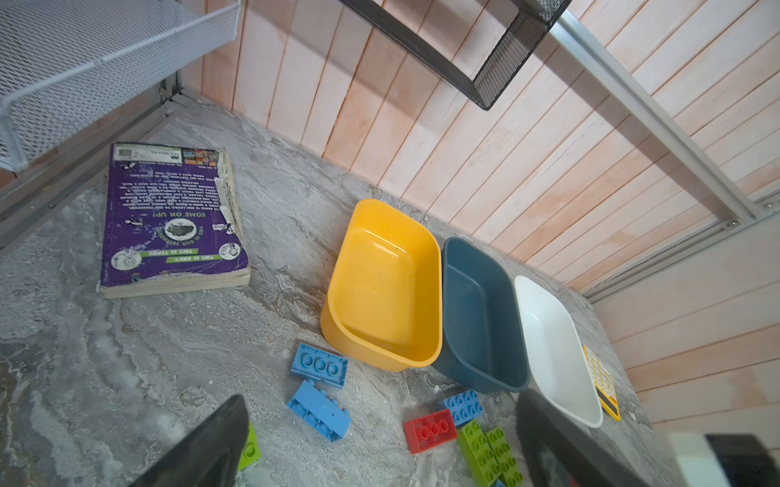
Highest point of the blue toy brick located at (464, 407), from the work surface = 23 millimeters.
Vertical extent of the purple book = 35 millimeters.
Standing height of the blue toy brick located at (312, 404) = 32 millimeters.
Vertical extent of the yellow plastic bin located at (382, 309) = 65 millimeters.
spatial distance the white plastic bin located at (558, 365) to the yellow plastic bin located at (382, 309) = 392 millimeters.
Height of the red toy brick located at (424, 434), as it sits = 22 millimeters.
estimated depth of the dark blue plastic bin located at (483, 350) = 480 millimeters.
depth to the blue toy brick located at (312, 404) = 275 millimeters.
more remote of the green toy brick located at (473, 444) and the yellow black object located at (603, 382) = The yellow black object.
